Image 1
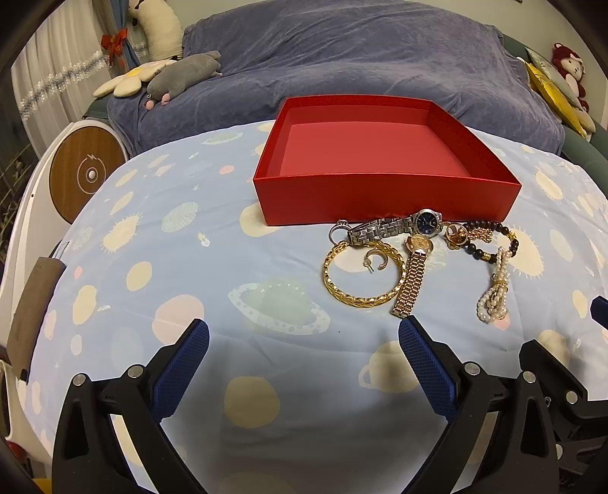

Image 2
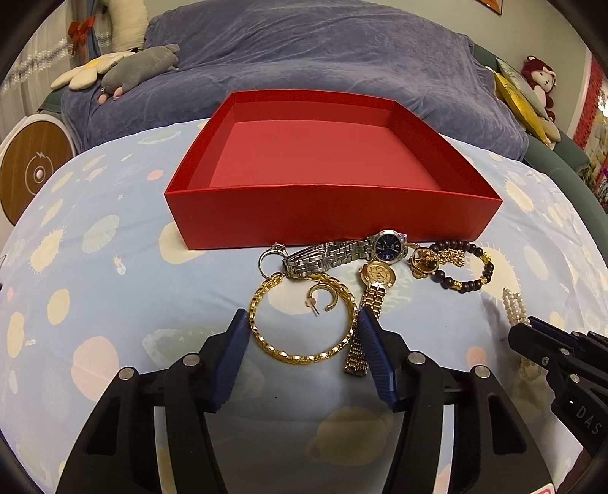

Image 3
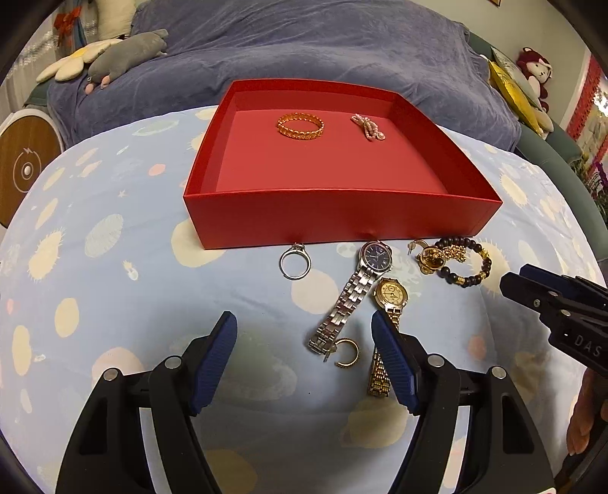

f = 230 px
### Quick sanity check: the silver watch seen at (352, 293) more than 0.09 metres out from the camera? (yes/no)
Yes

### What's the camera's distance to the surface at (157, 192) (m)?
Approximately 0.180 metres

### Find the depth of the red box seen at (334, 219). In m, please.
Approximately 0.148 metres

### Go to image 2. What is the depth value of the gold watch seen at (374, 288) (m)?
Approximately 0.135 metres

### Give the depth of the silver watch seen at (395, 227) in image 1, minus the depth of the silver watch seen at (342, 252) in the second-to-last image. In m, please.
0.032 metres

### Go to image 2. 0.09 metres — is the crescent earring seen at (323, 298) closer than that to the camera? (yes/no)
No

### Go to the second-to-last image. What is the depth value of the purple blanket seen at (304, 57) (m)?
Approximately 0.774 metres

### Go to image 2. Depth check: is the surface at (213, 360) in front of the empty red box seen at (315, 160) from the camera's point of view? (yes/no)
Yes

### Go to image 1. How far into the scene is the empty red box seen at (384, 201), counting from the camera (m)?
Approximately 0.178 metres

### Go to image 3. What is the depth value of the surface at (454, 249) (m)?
Approximately 0.174 metres

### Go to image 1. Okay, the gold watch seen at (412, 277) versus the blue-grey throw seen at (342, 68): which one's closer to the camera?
The gold watch

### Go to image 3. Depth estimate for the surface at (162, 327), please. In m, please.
Approximately 0.120 metres

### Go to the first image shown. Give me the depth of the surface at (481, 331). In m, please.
Approximately 0.123 metres

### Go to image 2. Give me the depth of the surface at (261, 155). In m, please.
Approximately 0.230 metres

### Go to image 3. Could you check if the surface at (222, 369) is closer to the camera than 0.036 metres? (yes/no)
No

